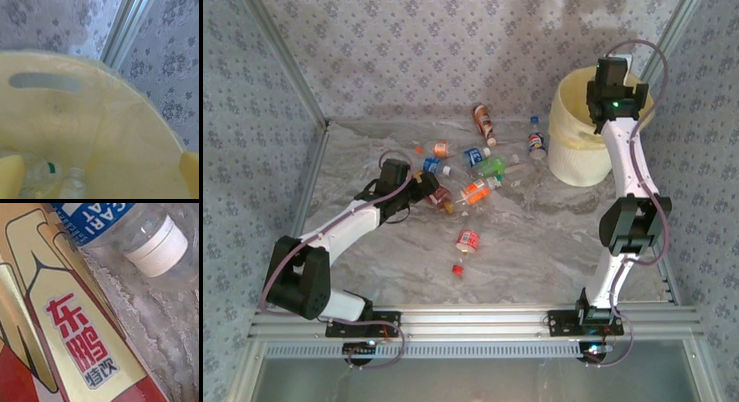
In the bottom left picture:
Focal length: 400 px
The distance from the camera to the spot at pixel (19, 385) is 142 mm.
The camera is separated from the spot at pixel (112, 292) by 245 mm.
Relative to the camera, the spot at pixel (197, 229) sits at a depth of 213 mm.
